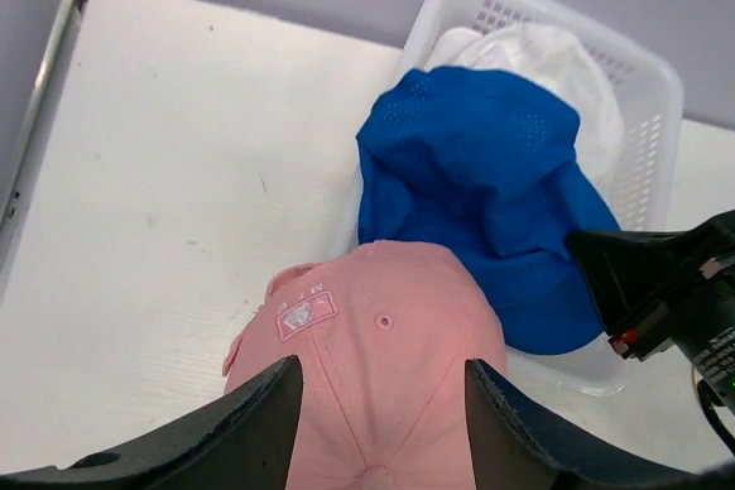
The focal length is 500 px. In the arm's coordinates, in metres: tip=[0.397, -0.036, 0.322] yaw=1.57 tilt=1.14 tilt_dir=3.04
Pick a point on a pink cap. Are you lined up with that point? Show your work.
Pink cap: at (383, 322)
Where the gripper would land, going straight down: (353, 388)
Offset right in the image ≈ 0.013 m
Offset up in the image ≈ 0.031 m
Image right, in the arm's axes = (cos(yaw), sin(yaw)) = (cos(1.57), sin(1.57)) = (0.001, 1.000)
Image up, in the arm's axes = (-sin(yaw), cos(yaw)) = (-1.000, 0.001)
Move = offset right × image right + offset up × image up = 0.013 × (0.001, 1.000) + 0.031 × (-1.000, 0.001) = (-0.031, 0.013) m
New position = tip + move = (0.397, -0.036) + (-0.031, 0.013) = (0.366, -0.023) m
Distance to move = √((-0.031)² + 0.013²) = 0.034 m
Lined up (within 0.02 m)? 0.034 ≥ 0.02, so no
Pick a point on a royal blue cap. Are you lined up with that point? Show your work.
Royal blue cap: at (470, 169)
Where the gripper would land, going straight down: (353, 388)
Offset right in the image ≈ 0.077 m
Offset up in the image ≈ 0.148 m
Image right, in the arm's axes = (cos(yaw), sin(yaw)) = (cos(1.57), sin(1.57)) = (0.001, 1.000)
Image up, in the arm's axes = (-sin(yaw), cos(yaw)) = (-1.000, 0.001)
Move = offset right × image right + offset up × image up = 0.077 × (0.001, 1.000) + 0.148 × (-1.000, 0.001) = (-0.148, 0.077) m
New position = tip + move = (0.397, -0.036) + (-0.148, 0.077) = (0.249, 0.041) m
Distance to move = √((-0.148)² + 0.077²) = 0.167 m
Lined up (within 0.02 m)? 0.167 ≥ 0.02, so no
